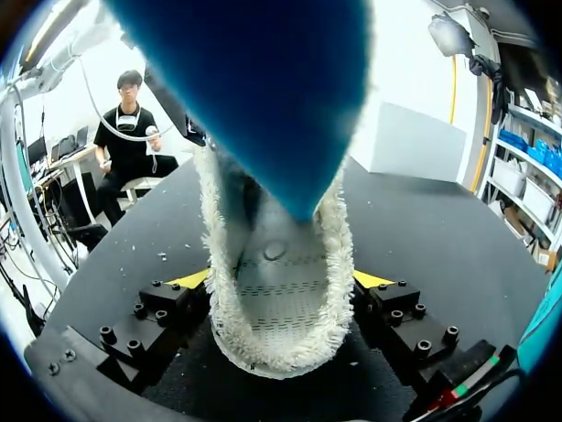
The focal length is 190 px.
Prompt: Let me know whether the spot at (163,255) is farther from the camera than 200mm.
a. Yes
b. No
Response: b

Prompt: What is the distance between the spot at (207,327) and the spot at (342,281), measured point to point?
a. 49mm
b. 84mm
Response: b

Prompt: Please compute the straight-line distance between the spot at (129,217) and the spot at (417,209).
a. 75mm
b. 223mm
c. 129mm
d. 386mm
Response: d

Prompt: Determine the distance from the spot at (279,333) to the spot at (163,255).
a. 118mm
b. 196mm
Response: a

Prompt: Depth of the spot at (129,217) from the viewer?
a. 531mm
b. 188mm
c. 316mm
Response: b

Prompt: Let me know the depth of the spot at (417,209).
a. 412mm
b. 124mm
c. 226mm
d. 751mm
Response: c

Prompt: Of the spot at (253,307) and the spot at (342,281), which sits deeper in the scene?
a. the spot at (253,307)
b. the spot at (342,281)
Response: a

